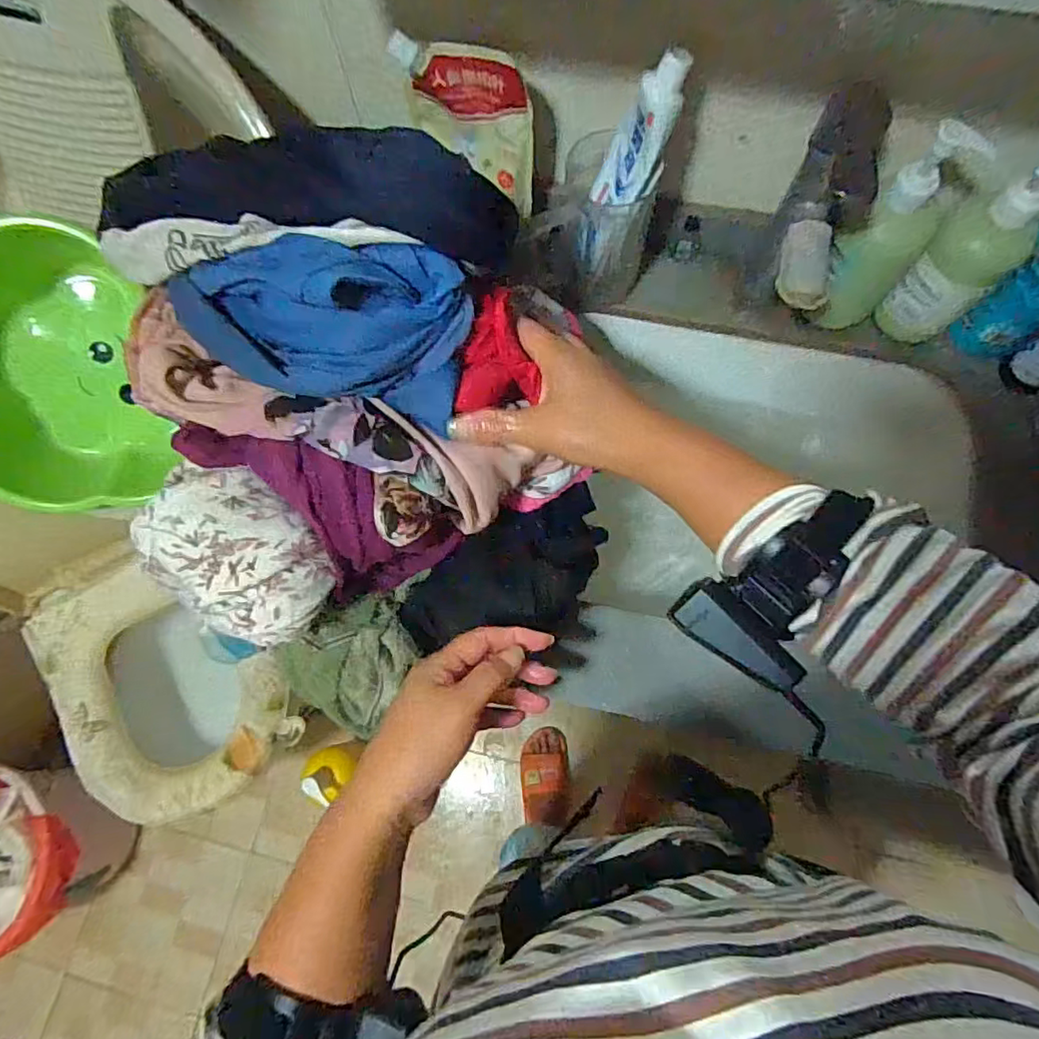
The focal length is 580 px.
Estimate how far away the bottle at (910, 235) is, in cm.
47.6
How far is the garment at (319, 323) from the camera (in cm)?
34.2
